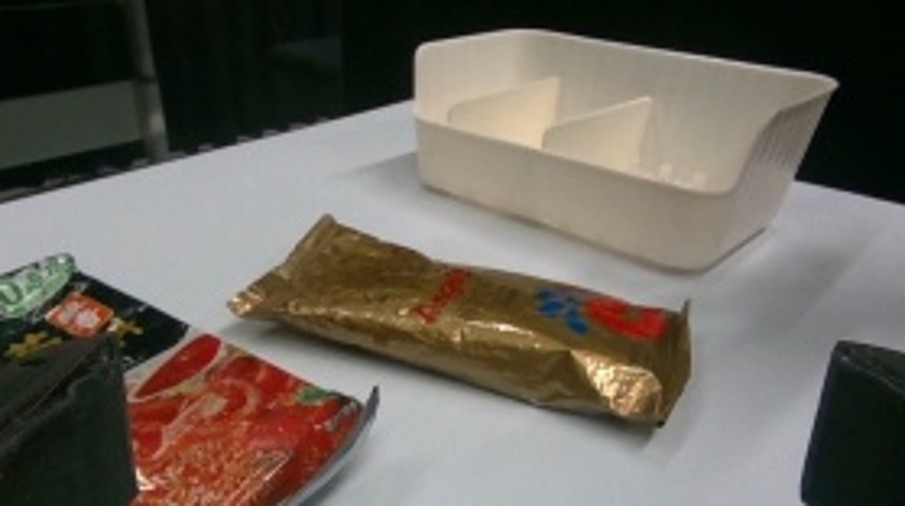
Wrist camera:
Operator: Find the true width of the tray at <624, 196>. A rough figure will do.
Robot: about 23 centimeters
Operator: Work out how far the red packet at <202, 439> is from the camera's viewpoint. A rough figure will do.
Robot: about 21 centimeters
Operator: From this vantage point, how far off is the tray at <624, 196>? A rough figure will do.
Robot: about 39 centimeters
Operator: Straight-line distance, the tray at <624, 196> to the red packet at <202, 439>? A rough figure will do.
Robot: about 28 centimeters
